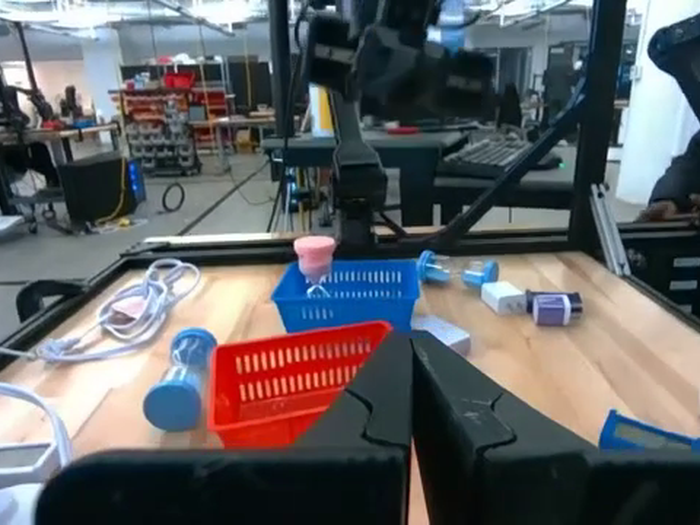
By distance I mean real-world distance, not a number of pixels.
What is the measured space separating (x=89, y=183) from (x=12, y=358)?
3755 mm

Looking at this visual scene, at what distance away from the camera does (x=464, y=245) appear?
745 millimetres

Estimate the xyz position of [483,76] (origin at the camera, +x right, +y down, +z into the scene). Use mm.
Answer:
(128, -178, 448)

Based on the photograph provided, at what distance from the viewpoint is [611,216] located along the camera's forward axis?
0.693 meters

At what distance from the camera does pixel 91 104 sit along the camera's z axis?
4669 mm

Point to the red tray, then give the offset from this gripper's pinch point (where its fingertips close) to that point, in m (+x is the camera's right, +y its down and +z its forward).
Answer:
(292, 381), offset (-0.064, 0.084, 0.305)

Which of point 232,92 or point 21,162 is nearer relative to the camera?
point 21,162

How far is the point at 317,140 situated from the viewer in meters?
1.112

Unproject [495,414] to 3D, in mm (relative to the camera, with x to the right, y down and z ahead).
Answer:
(21, 22, 66)

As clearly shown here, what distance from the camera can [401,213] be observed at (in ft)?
3.564

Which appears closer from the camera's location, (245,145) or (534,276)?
(534,276)

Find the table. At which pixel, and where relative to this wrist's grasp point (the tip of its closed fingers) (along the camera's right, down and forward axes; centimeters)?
[656, 350], offset (29.2, 6.8, 34.7)

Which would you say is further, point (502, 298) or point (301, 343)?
point (502, 298)

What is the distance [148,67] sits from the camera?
4.648 meters

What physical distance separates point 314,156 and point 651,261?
0.709 metres

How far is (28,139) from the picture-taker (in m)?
3.725

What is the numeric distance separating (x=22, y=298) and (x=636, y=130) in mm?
3991

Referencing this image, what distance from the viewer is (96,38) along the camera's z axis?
4.525 m

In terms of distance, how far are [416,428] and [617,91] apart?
745 mm
